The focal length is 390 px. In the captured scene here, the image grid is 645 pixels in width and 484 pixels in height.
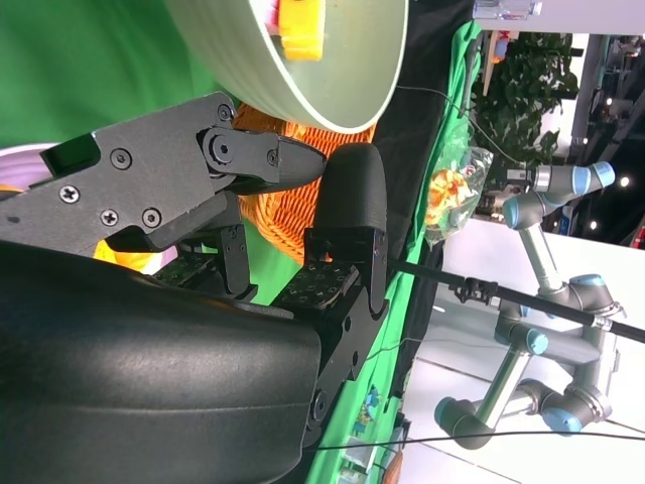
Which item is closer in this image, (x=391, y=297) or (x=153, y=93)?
(x=153, y=93)

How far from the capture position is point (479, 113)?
4033 mm

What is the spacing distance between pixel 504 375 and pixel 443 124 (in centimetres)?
80.2

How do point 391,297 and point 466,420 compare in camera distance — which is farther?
point 466,420

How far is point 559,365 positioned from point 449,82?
3.649 feet

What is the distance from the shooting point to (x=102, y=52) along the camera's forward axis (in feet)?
0.819

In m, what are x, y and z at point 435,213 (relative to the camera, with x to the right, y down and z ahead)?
(0.269, -0.071, 0.988)

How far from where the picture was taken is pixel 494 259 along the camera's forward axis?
1.779 meters

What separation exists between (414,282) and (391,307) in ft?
0.746

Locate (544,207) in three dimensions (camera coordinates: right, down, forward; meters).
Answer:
(0.745, -0.118, 1.343)

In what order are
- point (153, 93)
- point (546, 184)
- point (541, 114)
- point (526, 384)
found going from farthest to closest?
point (541, 114) → point (526, 384) → point (546, 184) → point (153, 93)

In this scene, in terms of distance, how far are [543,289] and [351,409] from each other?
3.395ft

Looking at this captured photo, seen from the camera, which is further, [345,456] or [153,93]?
[345,456]

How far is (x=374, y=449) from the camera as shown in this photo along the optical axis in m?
0.805

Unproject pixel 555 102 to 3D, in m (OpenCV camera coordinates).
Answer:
(2.320, -1.424, 3.965)

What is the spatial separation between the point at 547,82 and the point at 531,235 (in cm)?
328.7

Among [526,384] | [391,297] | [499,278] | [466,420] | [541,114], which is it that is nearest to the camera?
[391,297]

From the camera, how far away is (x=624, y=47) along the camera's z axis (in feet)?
14.611

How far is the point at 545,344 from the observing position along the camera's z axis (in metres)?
1.230

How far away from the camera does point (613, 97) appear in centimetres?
457.7

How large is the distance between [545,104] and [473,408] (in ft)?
12.303

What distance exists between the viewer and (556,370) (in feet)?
4.718

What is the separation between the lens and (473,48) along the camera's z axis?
107.9 cm
